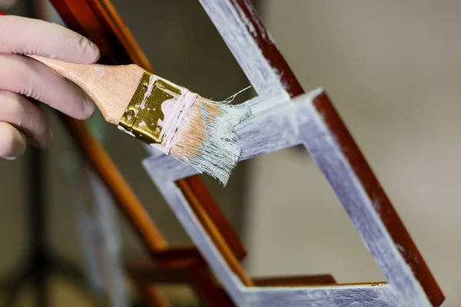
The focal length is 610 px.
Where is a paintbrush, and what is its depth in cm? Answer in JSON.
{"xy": [162, 113], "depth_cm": 35.5}
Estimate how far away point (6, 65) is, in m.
0.368
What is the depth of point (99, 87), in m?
0.361
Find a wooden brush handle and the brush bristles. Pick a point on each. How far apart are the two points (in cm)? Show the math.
Wooden brush handle: pixel (101, 83), depth ≈ 36.1 cm
Brush bristles: pixel (211, 138), depth ≈ 36.1 cm
Offset in the image plane ≈ 7.3 cm
Depth offset = 36.1 - 36.1 = 0.0 cm
Total distance = sqrt(offset in the image plane^2 + depth offset^2) = sqrt(7.3^2 + 0.0^2) = 7.3 cm
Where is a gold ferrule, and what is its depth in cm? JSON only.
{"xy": [148, 109], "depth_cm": 35.5}
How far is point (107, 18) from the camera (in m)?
0.385
